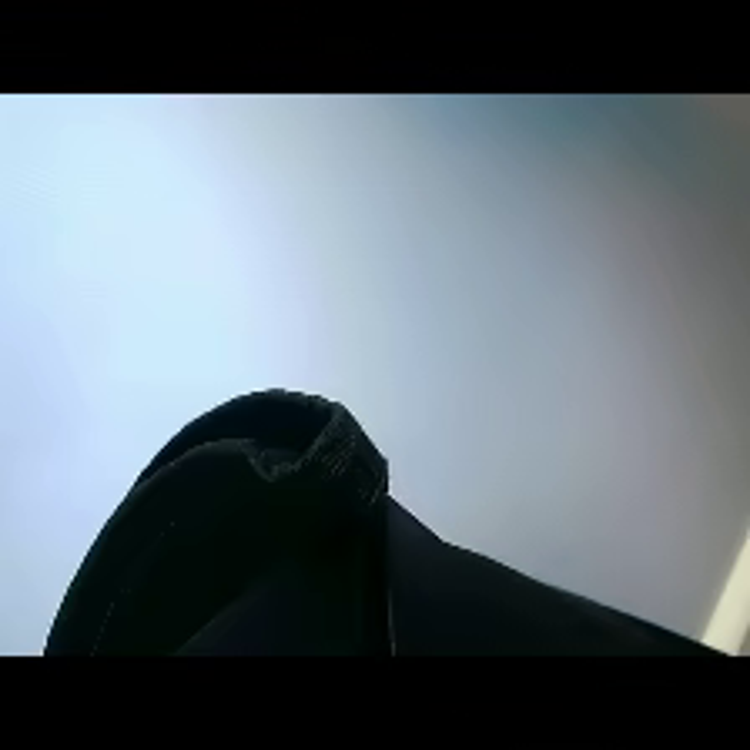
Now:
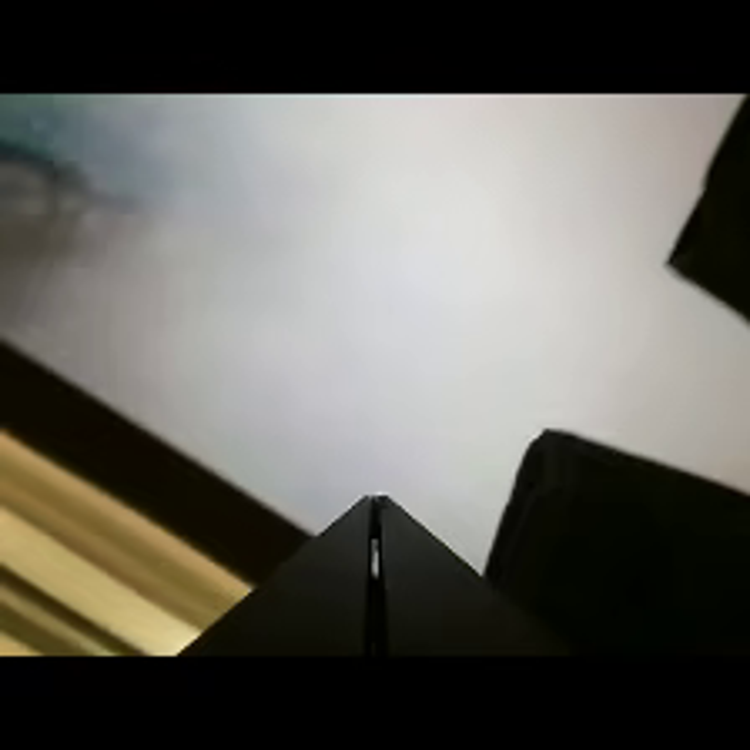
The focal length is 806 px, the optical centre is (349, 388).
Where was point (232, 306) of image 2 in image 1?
out of view
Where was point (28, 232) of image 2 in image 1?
out of view
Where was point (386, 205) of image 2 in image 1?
out of view
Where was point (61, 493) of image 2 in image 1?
out of view
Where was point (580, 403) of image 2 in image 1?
out of view
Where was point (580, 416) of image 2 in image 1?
out of view
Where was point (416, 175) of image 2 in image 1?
out of view
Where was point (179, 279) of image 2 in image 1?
out of view
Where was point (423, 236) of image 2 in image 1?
out of view
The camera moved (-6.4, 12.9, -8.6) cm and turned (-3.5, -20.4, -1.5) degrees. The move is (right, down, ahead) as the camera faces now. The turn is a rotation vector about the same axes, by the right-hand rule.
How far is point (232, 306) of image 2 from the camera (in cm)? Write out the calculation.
Same point in image 1: out of view, so can't triangulate
Depth ≈ 38.0 cm
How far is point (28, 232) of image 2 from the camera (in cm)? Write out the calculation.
Same point in image 1: out of view, so can't triangulate
Depth ≈ 38.2 cm
